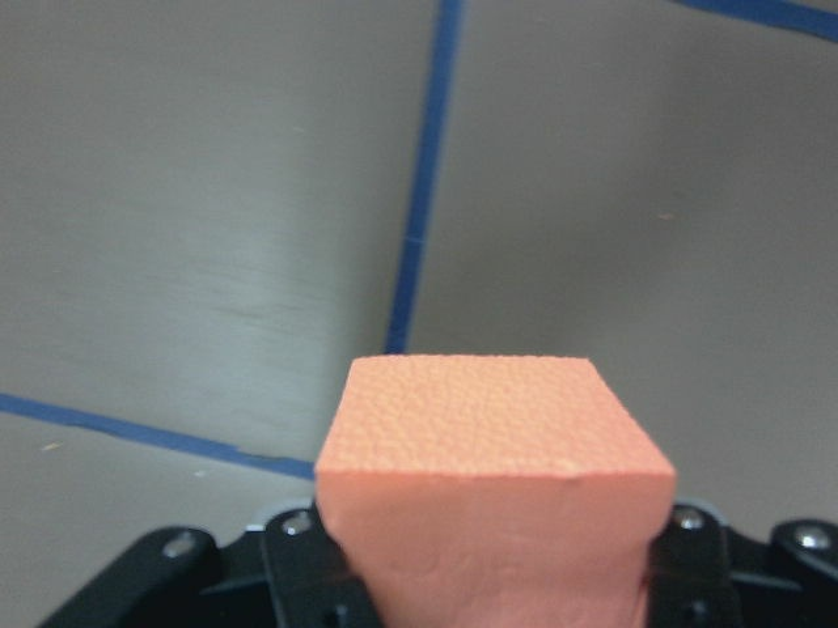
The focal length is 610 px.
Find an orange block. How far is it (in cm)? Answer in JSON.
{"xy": [495, 496], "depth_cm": 10.3}
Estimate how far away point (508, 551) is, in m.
0.106
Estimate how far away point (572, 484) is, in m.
0.102
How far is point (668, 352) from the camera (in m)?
0.281
